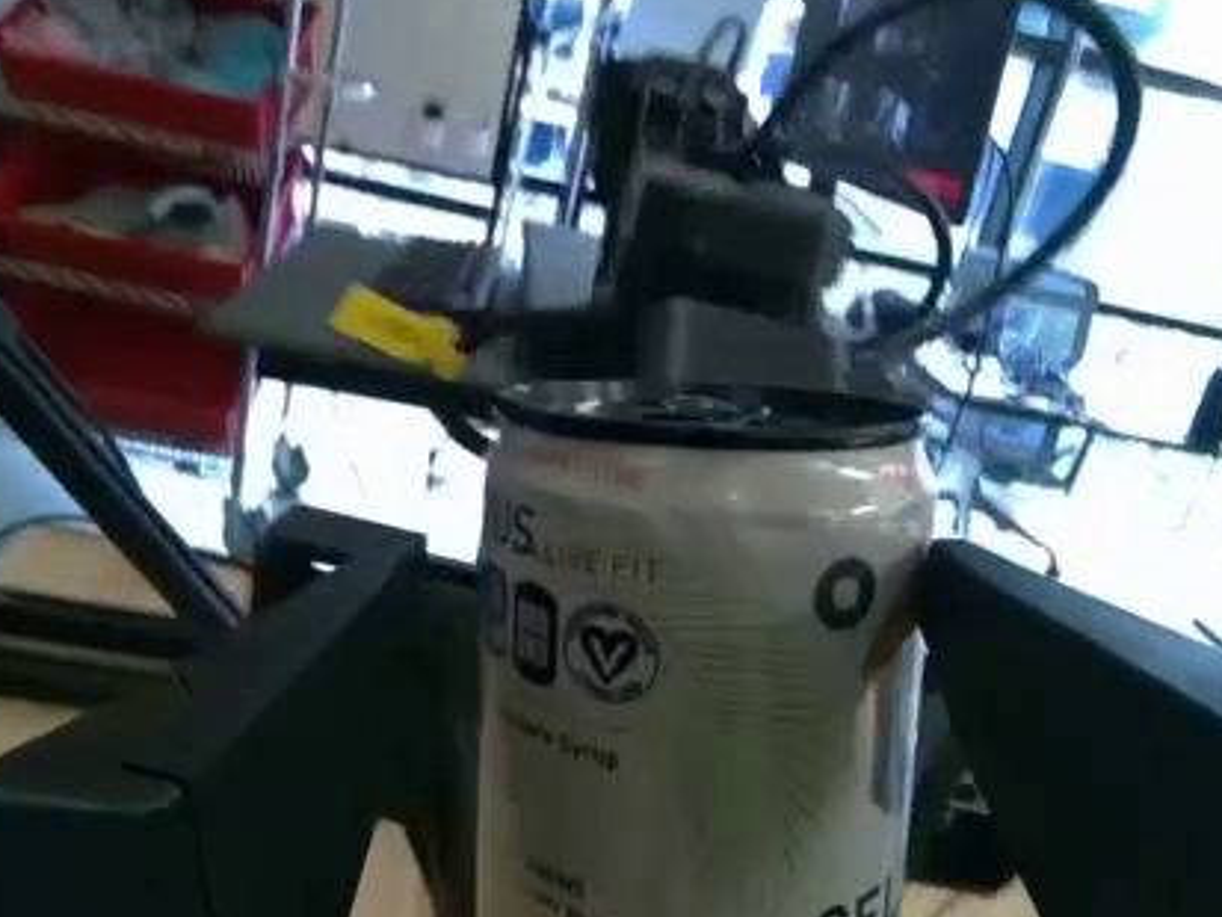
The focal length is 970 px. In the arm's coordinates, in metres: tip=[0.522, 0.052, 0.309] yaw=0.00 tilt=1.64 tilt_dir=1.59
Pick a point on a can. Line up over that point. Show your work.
Can: at (705, 536)
Spot straight below the gripper: (685, 581)
Gap right in the picture ~ -0.002 m
Gap up in the picture ~ -0.014 m (measured in the arm's xy plane; from this camera angle, the point appears above the landing spot)
Picture right, in the arm's axes = (cos(yaw), sin(yaw)) = (cos(0.00), sin(0.00)) = (1.000, 0.000)
Picture up, in the arm's axes = (-sin(yaw), cos(yaw)) = (0.000, 1.000)
Move = gap right * picture right + gap up * picture up = -0.002 * (1.000, 0.000) + (-0.014) * (0.000, 1.000) = (-0.002, -0.014) m
Goal = tip + move = (0.522, 0.052) + (-0.002, -0.014) = (0.520, 0.038) m
Distance to move = sqrt((-0.002)**2 + (-0.014)**2) = 0.014 m
Lined up before moving (within 0.02 m)? 0.014 < 0.02, so yes
